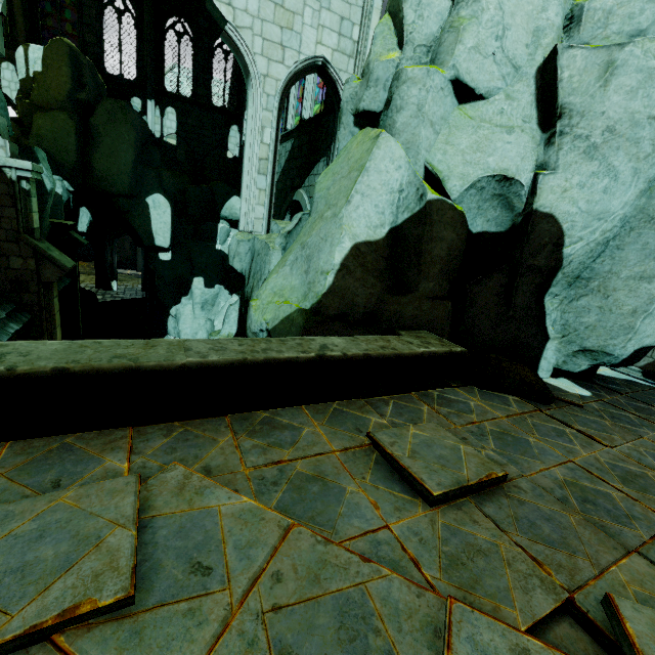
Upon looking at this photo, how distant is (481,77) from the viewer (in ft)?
18.2

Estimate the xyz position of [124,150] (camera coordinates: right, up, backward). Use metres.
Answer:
(-11.41, 9.91, -18.39)

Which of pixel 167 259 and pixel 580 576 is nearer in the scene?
pixel 580 576

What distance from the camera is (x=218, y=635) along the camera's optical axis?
1.75m

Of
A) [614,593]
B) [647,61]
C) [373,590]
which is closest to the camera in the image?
[373,590]

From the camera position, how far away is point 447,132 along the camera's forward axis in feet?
19.0

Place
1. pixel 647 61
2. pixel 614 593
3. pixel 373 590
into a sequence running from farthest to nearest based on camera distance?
pixel 647 61 > pixel 614 593 > pixel 373 590

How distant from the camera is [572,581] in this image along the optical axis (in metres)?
2.39

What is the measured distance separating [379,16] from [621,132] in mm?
7965

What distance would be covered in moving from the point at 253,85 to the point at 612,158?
333 inches

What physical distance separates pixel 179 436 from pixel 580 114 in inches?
284

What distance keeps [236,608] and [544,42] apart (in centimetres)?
844

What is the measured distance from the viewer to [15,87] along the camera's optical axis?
17.9m

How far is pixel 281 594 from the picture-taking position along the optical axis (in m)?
2.00

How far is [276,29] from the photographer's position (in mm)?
8734

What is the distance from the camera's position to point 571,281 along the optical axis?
241 inches

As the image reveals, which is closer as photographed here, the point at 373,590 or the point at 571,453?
the point at 373,590

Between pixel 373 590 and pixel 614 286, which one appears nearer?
pixel 373 590

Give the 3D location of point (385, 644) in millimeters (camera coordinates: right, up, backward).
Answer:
(323, -1768, -1828)

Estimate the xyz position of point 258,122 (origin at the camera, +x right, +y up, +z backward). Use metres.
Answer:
(-1.94, 5.77, -9.20)

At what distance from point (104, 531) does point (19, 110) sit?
24.2 m

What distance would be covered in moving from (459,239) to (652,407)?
4.71 m

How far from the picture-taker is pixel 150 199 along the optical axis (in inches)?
770
